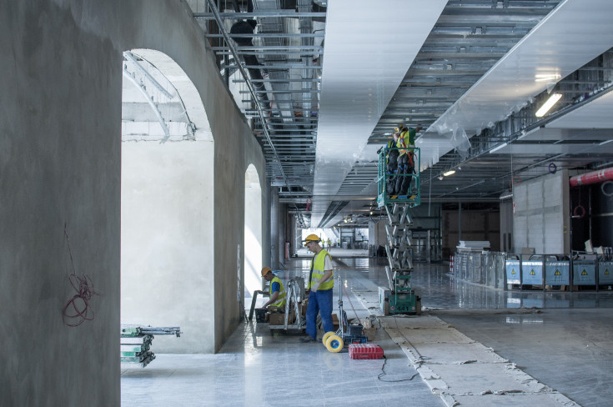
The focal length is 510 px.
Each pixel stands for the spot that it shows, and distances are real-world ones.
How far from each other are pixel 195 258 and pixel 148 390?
7.77 feet

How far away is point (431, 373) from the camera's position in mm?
6988

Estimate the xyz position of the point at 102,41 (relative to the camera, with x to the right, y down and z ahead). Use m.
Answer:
(-1.54, -1.22, 3.86)

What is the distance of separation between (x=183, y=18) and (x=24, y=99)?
12.8ft

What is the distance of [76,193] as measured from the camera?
343cm

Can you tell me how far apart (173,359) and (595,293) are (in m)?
15.2

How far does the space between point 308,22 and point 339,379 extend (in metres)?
5.24

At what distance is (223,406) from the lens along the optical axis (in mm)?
5707

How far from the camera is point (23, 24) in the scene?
2.78 meters

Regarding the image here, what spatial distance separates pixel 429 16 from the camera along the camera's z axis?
609 centimetres

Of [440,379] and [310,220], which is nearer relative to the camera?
[440,379]

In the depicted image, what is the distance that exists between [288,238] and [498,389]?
36.7m

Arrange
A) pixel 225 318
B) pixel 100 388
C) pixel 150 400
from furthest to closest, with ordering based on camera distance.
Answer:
1. pixel 225 318
2. pixel 150 400
3. pixel 100 388

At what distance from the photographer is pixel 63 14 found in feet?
10.6

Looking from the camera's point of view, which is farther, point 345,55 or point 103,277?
point 345,55

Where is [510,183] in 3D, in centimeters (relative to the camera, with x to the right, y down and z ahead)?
(1056, -101, 2652)

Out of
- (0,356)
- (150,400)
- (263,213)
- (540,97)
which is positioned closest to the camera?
(0,356)

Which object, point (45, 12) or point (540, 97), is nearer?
point (45, 12)

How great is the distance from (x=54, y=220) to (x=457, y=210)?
38874 millimetres

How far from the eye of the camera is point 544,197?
22312mm

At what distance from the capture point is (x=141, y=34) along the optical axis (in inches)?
187

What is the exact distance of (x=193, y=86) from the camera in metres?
6.85

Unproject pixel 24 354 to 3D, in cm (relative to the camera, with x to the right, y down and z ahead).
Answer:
(-152, 81, 278)
